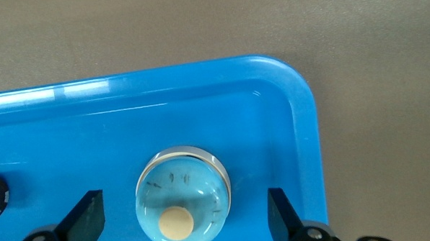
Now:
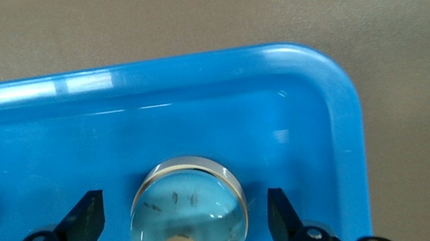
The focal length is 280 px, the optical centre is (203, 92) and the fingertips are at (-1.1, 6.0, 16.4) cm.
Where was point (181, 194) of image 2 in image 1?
[176, 174]
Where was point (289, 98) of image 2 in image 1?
[262, 98]
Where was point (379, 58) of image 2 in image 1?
[336, 65]
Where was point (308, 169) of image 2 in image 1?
[277, 153]
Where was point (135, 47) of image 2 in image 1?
[137, 57]
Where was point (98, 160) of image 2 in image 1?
[108, 150]
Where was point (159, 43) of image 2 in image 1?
[157, 53]
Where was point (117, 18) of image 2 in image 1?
[122, 33]
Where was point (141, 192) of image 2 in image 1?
[144, 174]
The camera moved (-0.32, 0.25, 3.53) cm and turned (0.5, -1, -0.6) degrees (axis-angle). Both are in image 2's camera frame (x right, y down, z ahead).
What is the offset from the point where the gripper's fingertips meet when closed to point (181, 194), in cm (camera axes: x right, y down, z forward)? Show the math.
Match in image 1: (176, 174)
Lens distortion: small
With the camera's turn undone = (176, 174) rotated by (-0.5, 1, 0.6) degrees = (180, 176)
Shift in y = 176 - 194 = -18 px
Pixels from centre = 176 - 92 = 84 px
Depth = (focal length · move down - pixels from centre · move ahead) / shift = (280 · 0.25 - 84 · 3.53) / (-18) = (70 - 296.52) / (-18) = -226.52 / (-18) = 12.6 cm
Right of the camera = (x - centre x) · depth / focal length = (181 - 203) · 12.6 / 280 = -1.0 cm
Down from the camera = (y - centre y) · depth / focal length = (194 - 92) · 12.6 / 280 = 4.6 cm
From the fingertips = (right, down, depth) - fingertips = (-1.0, 4.6, 12.6) - (-1.1, 6.0, 16.4) = (0.1, -1.4, -3.8) cm
Between the fingers? maybe
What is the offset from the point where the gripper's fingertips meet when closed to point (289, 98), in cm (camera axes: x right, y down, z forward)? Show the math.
Match in image 1: (262, 98)
Lens distortion: small
With the camera's turn undone = (262, 98) rotated by (-0.5, 1, 0.6) degrees = (267, 101)
Shift in x = 267 - 289 = -22 px
Pixels from centre = 267 - 203 = 64 px
Depth = (focal length · move right - pixels from centre · move ahead) / shift = (280 · (-0.32) - 64 · 3.53) / (-22) = (-89.6 - 225.92) / (-22) = -315.52 / (-22) = 14.3 cm
Right of the camera = (x - centre x) · depth / focal length = (289 - 203) · 14.3 / 280 = 4.4 cm
Down from the camera = (y - centre y) · depth / focal length = (98 - 92) · 14.3 / 280 = 0.3 cm
From the fingertips = (right, down, depth) - fingertips = (4.4, 0.3, 14.3) - (-1.1, 6.0, 16.4) = (5.5, -5.7, -2.1) cm
Between the fingers? no
